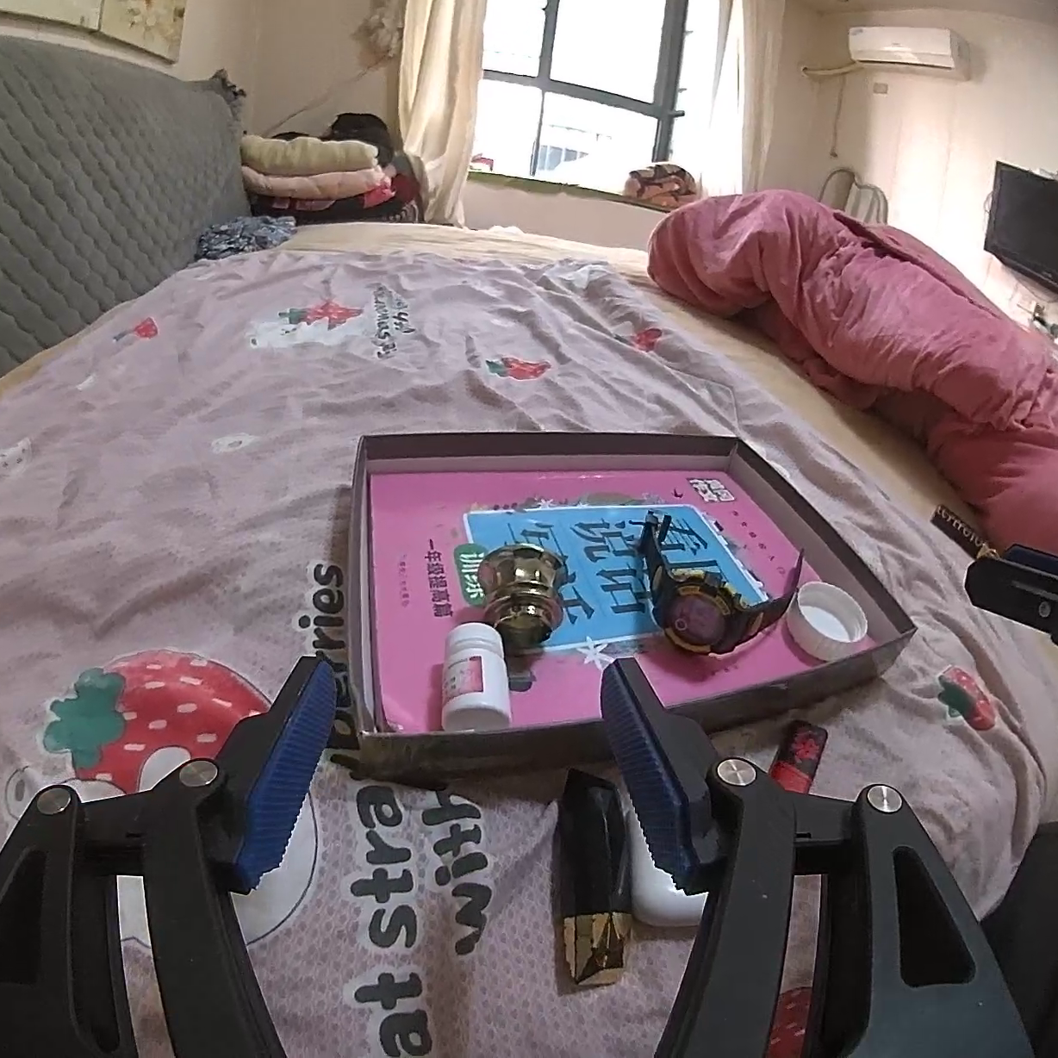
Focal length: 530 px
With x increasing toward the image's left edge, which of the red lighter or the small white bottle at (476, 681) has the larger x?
the small white bottle
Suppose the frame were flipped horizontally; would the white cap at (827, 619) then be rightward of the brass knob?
no
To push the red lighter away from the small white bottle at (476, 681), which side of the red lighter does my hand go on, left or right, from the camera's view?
left
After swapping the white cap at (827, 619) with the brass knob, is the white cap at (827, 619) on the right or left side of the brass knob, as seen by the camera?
left
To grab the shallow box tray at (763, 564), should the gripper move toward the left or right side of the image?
right
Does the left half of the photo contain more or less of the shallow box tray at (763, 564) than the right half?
less
